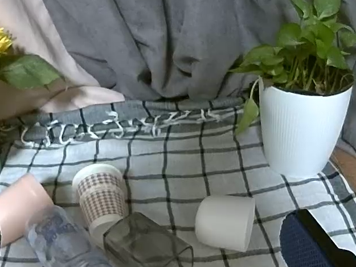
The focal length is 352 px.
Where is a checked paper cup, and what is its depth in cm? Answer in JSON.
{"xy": [100, 199], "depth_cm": 44.2}
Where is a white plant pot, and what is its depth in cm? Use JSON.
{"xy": [303, 128], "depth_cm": 43.7}
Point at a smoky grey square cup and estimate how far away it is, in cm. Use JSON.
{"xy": [152, 252], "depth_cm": 36.4}
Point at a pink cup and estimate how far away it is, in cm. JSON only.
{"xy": [21, 201], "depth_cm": 44.8}
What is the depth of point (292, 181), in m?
0.490
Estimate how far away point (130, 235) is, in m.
0.390
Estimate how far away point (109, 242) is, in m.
0.386
